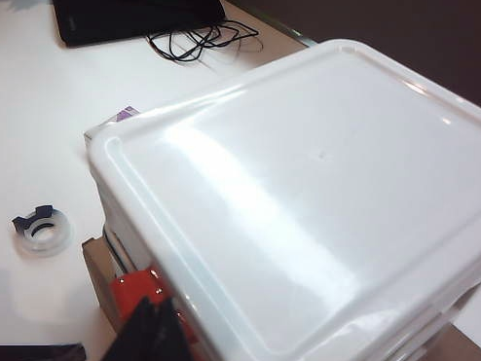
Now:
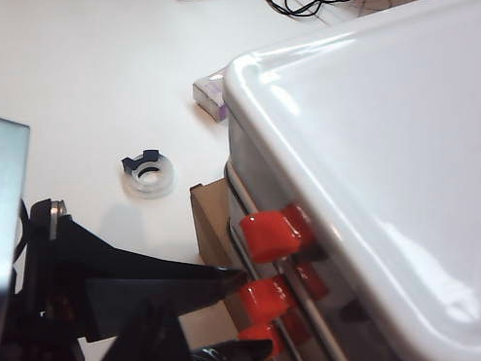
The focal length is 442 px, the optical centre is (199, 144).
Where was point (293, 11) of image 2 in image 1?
[177, 56]
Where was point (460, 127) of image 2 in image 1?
[286, 181]
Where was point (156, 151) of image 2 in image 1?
[49, 206]
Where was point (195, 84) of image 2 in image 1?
[86, 134]
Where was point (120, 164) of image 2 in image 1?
[11, 225]
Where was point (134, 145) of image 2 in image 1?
[27, 201]
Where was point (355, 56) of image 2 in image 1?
[204, 123]
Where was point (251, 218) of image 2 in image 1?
[121, 280]
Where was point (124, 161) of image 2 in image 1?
[15, 221]
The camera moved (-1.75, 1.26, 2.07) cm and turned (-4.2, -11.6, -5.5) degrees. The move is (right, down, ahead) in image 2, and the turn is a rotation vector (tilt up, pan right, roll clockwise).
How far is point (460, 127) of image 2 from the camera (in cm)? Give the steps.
Match in image 1: (286, 181)
Lens distortion: small
Corrected for the turn = (286, 181) rotated by (4.2, 11.6, 5.5) degrees = (381, 163)
Parallax in x = 381 - 460 = -79 px
Pixels from centre = 381 - 199 = 182 px
Depth = (focal length * move right - pixels from centre * move ahead) / parallax = (442 * (-1.75) - 182 * 2.07) / (-79) = (-773.5 - 376.74) / (-79) = -1150.24 / (-79) = 14.6 cm
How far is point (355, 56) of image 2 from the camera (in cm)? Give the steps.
Match in image 1: (204, 123)
Lens distortion: small
Corrected for the turn = (204, 123) rotated by (4.2, 11.6, 5.5) degrees = (299, 94)
Parallax in x = 299 - 355 = -56 px
Pixels from centre = 299 - 199 = 100 px
Depth = (focal length * move right - pixels from centre * move ahead) / parallax = (442 * (-1.75) - 100 * 2.07) / (-56) = (-773.5 - 207) / (-56) = -980.5 / (-56) = 17.5 cm
